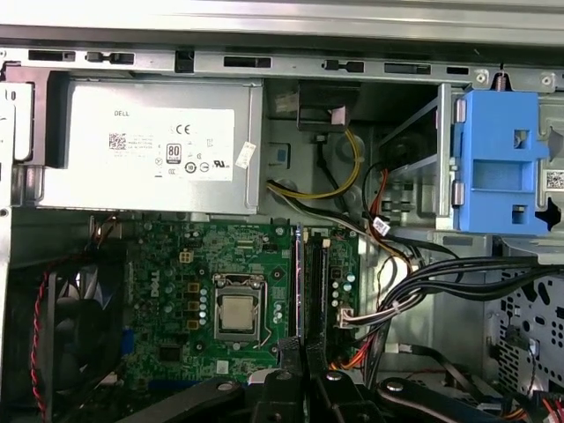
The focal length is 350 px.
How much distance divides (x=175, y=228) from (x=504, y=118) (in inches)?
11.19

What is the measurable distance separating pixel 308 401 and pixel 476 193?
0.148 metres

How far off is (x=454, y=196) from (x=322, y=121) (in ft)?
0.294

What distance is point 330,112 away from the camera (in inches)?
8.42

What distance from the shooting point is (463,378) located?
0.318m

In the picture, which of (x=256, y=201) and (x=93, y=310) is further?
(x=93, y=310)

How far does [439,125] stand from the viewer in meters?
0.203

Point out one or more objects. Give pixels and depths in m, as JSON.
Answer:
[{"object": "power supply", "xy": [53, 159], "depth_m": 0.203}]

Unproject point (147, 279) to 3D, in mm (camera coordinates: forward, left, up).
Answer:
(347, 132, -64)

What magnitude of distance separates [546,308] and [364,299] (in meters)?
0.154

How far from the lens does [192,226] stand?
1.140 ft

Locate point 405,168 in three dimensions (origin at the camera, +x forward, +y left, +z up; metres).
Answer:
(0.277, -0.100, 0.037)

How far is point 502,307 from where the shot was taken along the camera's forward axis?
347 mm

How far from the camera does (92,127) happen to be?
0.681 feet

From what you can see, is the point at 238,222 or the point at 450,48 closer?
the point at 450,48

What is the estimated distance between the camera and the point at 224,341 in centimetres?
34.4

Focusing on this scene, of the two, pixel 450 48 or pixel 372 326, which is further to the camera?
pixel 372 326

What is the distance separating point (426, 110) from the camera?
23.6 centimetres
